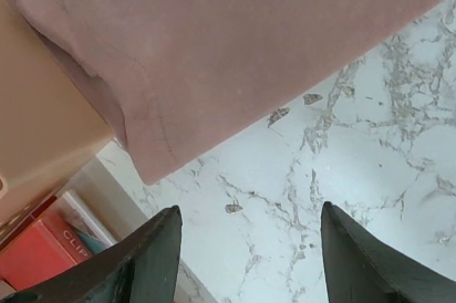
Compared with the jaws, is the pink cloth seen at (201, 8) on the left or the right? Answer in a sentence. For the pink cloth, it's left.
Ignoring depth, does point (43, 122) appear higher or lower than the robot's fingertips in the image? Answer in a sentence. Point (43, 122) is higher in the image.
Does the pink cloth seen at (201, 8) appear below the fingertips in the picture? No.
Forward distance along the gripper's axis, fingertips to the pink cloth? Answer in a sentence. It's 109 mm.
